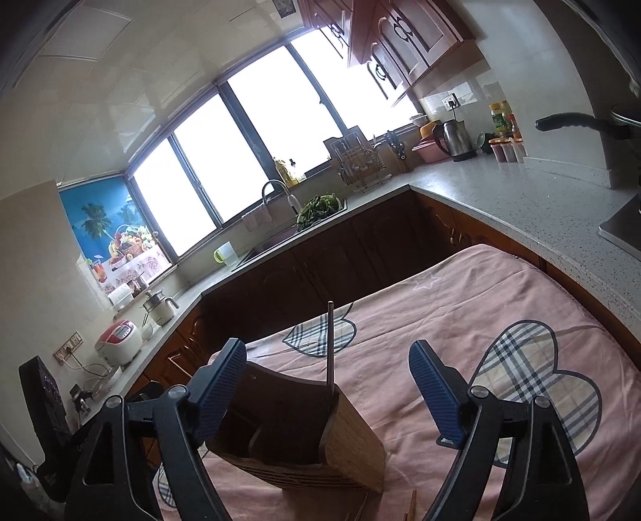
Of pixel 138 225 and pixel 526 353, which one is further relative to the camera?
pixel 138 225

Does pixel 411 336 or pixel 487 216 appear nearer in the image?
pixel 411 336

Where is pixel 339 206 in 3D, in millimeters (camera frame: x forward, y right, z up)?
(1407, 82, 397)

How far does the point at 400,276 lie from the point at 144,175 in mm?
2536

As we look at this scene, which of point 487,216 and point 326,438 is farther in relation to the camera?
point 487,216

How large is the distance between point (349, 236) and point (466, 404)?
1234 millimetres

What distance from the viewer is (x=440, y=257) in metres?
1.153

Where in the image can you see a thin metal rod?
(330, 348)

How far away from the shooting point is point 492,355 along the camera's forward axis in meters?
0.256

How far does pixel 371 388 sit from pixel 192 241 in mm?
2313

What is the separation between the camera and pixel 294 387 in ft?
0.640

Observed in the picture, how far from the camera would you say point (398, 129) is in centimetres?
158.1

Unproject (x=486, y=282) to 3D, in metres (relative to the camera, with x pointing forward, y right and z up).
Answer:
(0.368, 0.282, -0.013)

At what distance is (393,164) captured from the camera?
4.724 feet

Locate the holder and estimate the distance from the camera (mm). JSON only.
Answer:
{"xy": [304, 448], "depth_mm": 180}

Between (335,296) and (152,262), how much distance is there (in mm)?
1764

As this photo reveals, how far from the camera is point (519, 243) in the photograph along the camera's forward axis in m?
0.375

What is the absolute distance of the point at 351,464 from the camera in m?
0.158

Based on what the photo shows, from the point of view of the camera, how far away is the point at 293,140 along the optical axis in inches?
68.37
